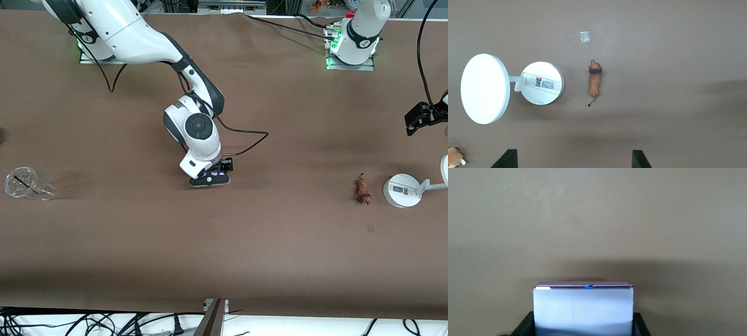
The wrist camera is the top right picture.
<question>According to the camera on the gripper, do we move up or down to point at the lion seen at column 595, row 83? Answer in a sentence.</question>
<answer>From the wrist cam's viewpoint, getting the tool on the lion seen at column 595, row 83 means going up.</answer>
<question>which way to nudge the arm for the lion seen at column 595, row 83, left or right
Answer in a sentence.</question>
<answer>The lion seen at column 595, row 83 is positioned to the gripper's right.</answer>
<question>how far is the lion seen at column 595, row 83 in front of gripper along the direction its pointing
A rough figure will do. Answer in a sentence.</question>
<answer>Depth-wise, along the approach, the lion seen at column 595, row 83 lies in front of the fingers by 33cm.</answer>
